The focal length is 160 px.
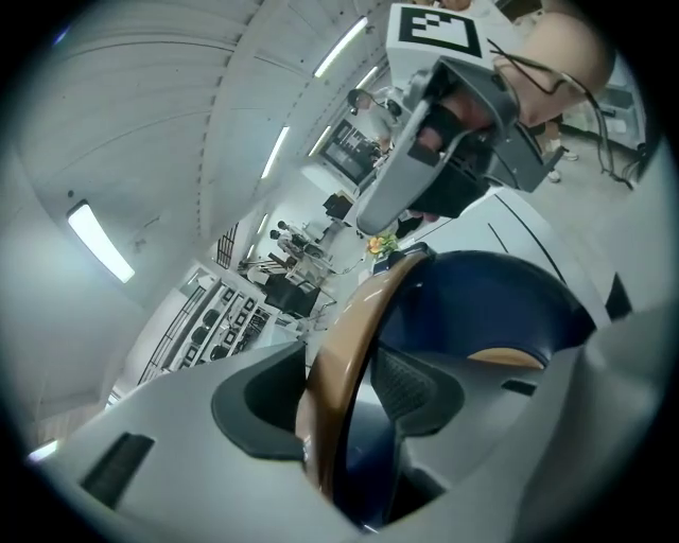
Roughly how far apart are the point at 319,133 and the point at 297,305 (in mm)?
5336

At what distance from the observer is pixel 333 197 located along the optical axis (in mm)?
2786

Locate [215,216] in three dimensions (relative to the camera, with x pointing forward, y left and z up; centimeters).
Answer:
(287.1, 261.6, 106.8)

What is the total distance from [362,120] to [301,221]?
438.5cm

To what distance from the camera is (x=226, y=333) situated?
7.380 feet

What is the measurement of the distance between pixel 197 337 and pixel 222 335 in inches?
15.74

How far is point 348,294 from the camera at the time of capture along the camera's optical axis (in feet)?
7.859

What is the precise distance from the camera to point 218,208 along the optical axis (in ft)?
9.028

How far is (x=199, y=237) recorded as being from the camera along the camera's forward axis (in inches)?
108.82

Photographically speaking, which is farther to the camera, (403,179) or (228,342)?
(228,342)

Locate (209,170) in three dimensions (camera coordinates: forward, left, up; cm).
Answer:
(169.6, 181.4, 136.6)

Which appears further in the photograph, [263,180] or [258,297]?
[263,180]

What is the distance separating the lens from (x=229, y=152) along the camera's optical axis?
1.918 meters

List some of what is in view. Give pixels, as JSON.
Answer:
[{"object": "handle", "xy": [345, 340]}]

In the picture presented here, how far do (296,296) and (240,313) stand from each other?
1.144m

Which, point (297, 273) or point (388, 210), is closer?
point (388, 210)

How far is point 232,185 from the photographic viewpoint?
2.679 metres

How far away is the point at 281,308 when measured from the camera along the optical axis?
2240mm
